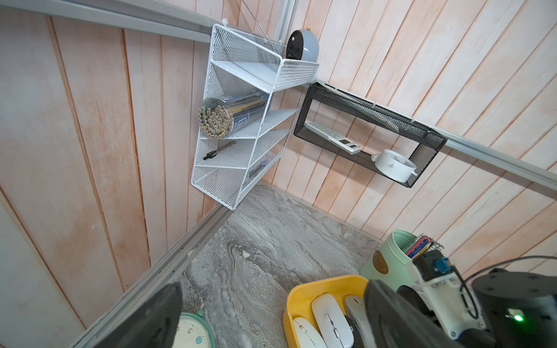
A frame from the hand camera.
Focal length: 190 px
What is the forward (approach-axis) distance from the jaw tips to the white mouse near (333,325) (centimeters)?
roughly 15.4 centimeters
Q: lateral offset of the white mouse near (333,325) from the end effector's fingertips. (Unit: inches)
right 4.6 inches
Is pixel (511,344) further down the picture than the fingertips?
yes
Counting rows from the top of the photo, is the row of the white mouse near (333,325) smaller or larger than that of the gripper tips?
larger
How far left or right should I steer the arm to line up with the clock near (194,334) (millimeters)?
left 133 millimeters
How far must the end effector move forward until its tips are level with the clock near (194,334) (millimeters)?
roughly 119 millimeters
